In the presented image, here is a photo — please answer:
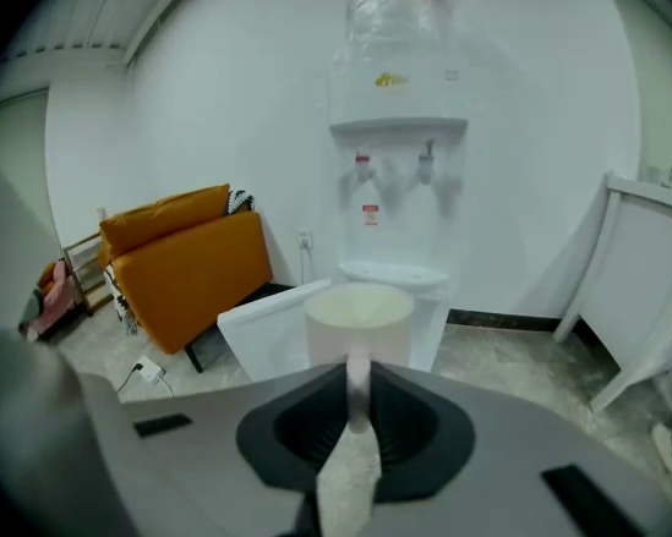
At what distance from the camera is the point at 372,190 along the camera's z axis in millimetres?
351

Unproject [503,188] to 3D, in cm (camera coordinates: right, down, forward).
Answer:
(57.5, -28.6, 46.4)

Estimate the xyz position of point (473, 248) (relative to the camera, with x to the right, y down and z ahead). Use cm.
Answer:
(52.9, -8.0, 60.2)

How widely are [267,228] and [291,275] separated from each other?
0.295 metres

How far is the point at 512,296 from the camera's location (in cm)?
59.3

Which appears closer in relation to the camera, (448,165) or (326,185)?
(448,165)

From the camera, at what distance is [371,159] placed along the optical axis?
313 millimetres

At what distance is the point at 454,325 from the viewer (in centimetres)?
76.8

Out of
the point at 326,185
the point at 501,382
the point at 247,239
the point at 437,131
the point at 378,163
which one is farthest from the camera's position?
the point at 247,239

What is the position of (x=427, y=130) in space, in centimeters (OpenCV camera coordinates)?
(14.7, -23.4, 24.4)

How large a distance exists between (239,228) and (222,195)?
0.171m

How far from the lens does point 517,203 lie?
459mm

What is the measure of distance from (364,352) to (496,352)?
0.872 metres

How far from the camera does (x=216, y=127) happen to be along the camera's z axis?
2.671 ft

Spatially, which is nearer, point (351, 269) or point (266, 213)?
point (351, 269)

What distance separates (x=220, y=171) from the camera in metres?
0.929

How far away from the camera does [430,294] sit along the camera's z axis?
35.7 centimetres

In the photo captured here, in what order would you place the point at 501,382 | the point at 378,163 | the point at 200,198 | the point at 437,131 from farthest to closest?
the point at 200,198, the point at 501,382, the point at 378,163, the point at 437,131

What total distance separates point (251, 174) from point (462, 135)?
3.062 ft

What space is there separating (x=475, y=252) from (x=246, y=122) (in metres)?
1.192

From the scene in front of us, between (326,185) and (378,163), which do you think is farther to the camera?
(326,185)

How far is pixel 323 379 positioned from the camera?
0.282 feet

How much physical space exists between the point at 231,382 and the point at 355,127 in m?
0.916
